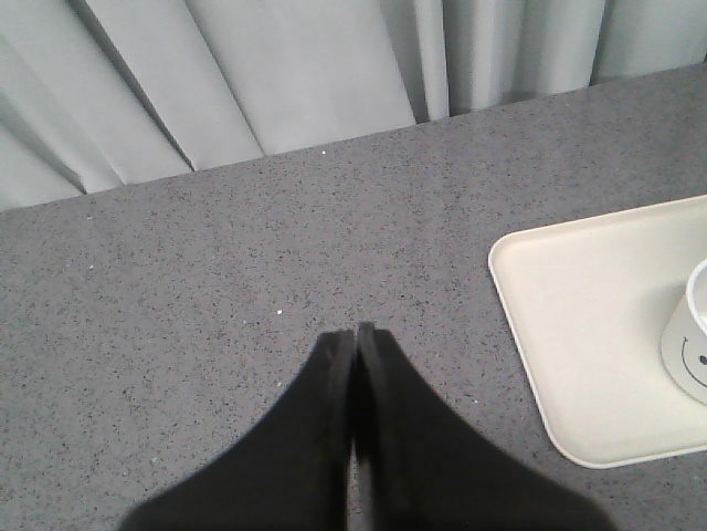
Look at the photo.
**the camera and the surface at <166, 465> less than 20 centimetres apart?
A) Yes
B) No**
B

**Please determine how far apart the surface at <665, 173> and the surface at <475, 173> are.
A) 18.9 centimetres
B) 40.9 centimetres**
A

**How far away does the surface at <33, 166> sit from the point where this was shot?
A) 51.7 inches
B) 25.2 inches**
B

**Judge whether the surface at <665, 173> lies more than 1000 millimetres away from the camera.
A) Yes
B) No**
B

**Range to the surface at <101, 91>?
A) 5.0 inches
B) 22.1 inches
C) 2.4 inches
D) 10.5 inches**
B

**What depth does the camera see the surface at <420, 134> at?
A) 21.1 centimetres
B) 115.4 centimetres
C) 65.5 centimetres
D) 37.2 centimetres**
C

